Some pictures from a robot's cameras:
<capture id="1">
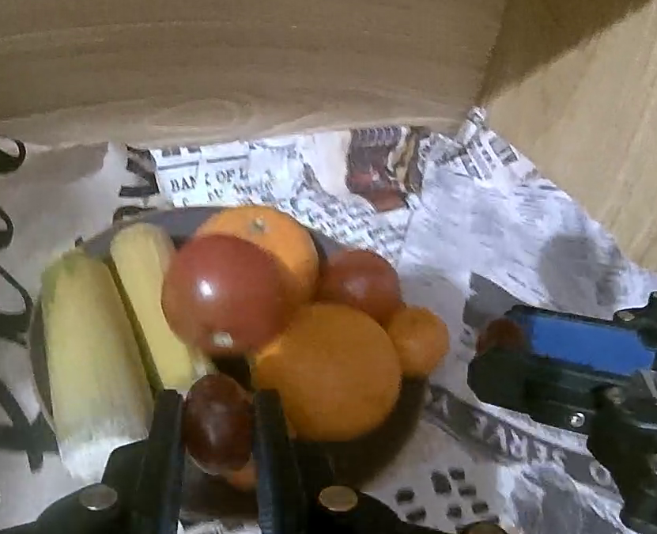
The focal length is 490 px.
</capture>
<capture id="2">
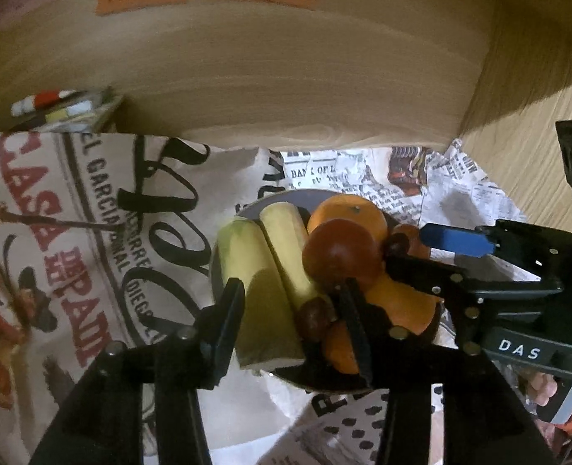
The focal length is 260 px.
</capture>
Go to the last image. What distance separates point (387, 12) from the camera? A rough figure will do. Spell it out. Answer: Eighteen centimetres.
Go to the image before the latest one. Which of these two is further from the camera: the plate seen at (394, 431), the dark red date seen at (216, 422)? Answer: The plate.
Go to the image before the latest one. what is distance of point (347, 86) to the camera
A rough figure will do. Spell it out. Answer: Thirty-eight centimetres.
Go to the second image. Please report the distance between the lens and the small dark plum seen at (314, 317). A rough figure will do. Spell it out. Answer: Fifteen centimetres.
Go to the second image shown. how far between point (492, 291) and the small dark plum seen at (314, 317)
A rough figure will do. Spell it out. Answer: Ten centimetres.
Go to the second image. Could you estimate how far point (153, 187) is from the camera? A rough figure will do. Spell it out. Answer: Seventeen centimetres.
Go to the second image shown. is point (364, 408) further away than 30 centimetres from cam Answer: No.
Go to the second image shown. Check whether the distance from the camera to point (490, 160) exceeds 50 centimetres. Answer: No.
